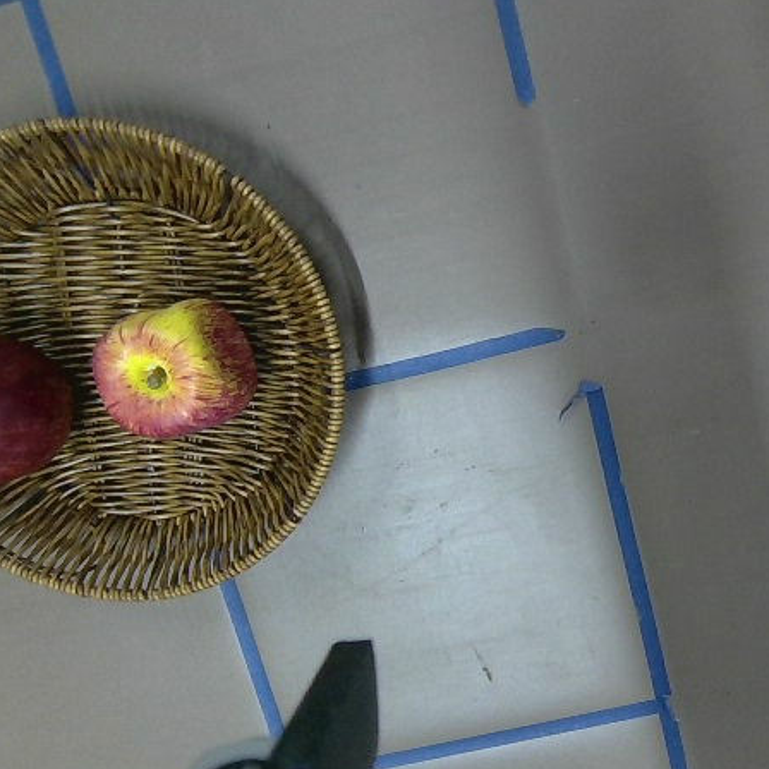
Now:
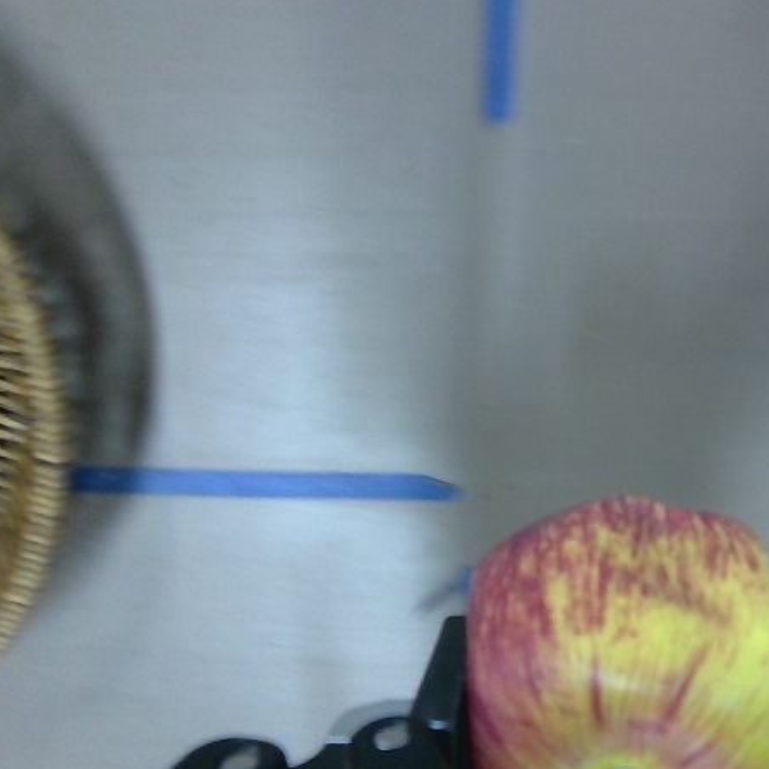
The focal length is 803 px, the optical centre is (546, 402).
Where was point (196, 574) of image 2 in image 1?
[415, 430]
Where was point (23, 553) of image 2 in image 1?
[324, 417]
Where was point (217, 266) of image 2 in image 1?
[390, 229]
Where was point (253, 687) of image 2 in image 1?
[465, 500]
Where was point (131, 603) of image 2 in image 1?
[378, 461]
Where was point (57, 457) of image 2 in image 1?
[334, 351]
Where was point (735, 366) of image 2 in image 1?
[710, 204]
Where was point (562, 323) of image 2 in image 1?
[599, 207]
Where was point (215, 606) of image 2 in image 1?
[430, 449]
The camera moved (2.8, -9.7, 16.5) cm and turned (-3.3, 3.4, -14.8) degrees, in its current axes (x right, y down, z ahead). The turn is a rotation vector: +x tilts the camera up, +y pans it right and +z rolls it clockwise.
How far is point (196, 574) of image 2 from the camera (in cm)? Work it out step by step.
In image 1: (415, 430)
Lens distortion: small
Corrected for the turn = (415, 430) rotated by (3.3, -3.4, 14.8) degrees = (369, 343)
Disparity in y = 343 − 574 = -231 px
Pixels from centre = 343 − 402 = -59 px
Depth = (focal length × move down − pixels from centre × move ahead) / disparity = (803 × (-9.7) − (-59) × 16.5) / (-231) = (-7789.1 − (-973.5)) / (-231) = -6815.6 / (-231) = 29.5 cm
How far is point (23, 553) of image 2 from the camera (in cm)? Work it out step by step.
In image 1: (324, 417)
Lens distortion: small
Corrected for the turn = (324, 417) rotated by (3.3, -3.4, 14.8) degrees = (281, 306)
Disparity in x = 281 − 23 = 258 px
Pixels from centre = 281 − 546 = -265 px
Depth = (focal length × move right − pixels from centre × move ahead) / disparity = (803 × 2.8 − (-265) × 16.5) / 258 = (2248.4 − (-4372.5)) / 258 = 6620.9 / 258 = 25.7 cm
